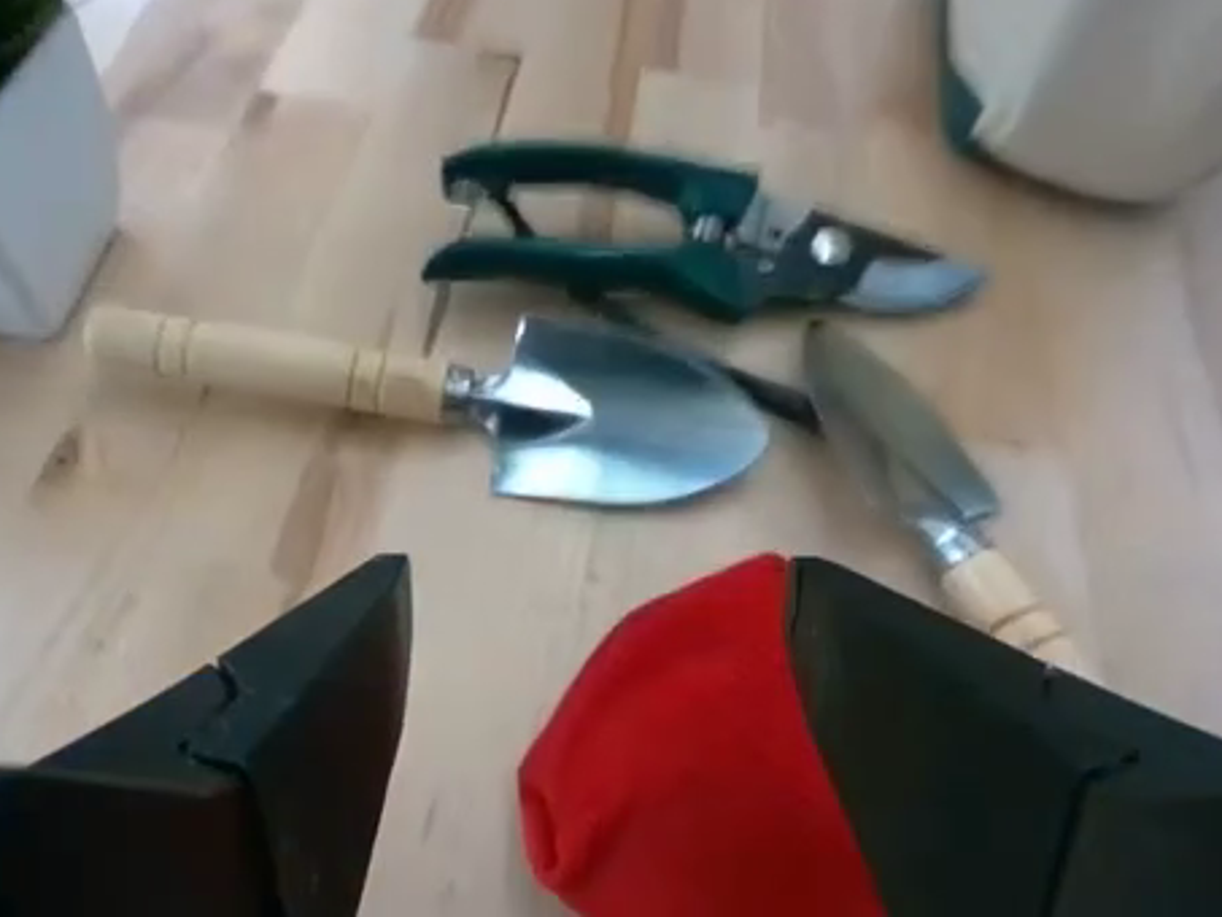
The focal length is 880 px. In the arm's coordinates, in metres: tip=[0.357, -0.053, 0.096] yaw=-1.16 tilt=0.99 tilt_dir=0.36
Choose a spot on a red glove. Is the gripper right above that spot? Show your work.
Red glove: pixel (702, 753)
Spot straight below the gripper: (550, 759)
Offset right in the picture ≈ 0.025 m
Offset up in the picture ≈ -0.002 m
Picture right, in the arm's axes = (cos(yaw), sin(yaw)) = (cos(-1.16), sin(-1.16)) = (0.399, -0.917)
Picture up, in the arm's axes = (-sin(yaw), cos(yaw)) = (0.917, 0.399)
Move = offset right × picture right + offset up × picture up = 0.025 × (0.399, -0.917) + (-0.002) × (0.917, 0.399) = (0.008, -0.024) m
New position = tip + move = (0.357, -0.053) + (0.008, -0.024) = (0.365, -0.077) m
Distance to move = √(0.008² + (-0.024)²) = 0.025 m
Lined up (within 0.02 m)? 0.025 ≥ 0.02, so no
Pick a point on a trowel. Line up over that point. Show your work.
Trowel: pixel (543, 411)
Spot straight below the gripper: (550, 759)
Offset right in the picture ≈ 0.000 m
Offset up in the picture ≈ 0.094 m
Picture right, in the arm's axes = (cos(yaw), sin(yaw)) = (cos(-1.16), sin(-1.16)) = (0.399, -0.917)
Picture up, in the arm's axes = (-sin(yaw), cos(yaw)) = (0.917, 0.399)
Move = offset right × picture right + offset up × picture up = 0.000 × (0.399, -0.917) + 0.094 × (0.917, 0.399) = (0.086, 0.038) m
New position = tip + move = (0.357, -0.053) + (0.086, 0.038) = (0.443, -0.015) m
Distance to move = √(0.086² + 0.038²) = 0.094 m
Lined up to begin with (within 0.02 m)? 0.094 ≥ 0.02, so no
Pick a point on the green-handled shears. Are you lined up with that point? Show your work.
Green-handled shears: pixel (713, 279)
Spot straight below the gripper: (550, 759)
Offset right in the picture ≈ 0.048 m
Offset up in the picture ≈ 0.136 m
Picture right, in the arm's axes = (cos(yaw), sin(yaw)) = (cos(-1.16), sin(-1.16)) = (0.399, -0.917)
Picture up, in the arm's axes = (-sin(yaw), cos(yaw)) = (0.917, 0.399)
Move = offset right × picture right + offset up × picture up = 0.048 × (0.399, -0.917) + 0.136 × (0.917, 0.399) = (0.144, 0.010) m
New position = tip + move = (0.357, -0.053) + (0.144, 0.010) = (0.501, -0.043) m
Distance to move = √(0.144² + 0.010²) = 0.144 m
Lined up (within 0.02 m)? 0.144 ≥ 0.02, so no
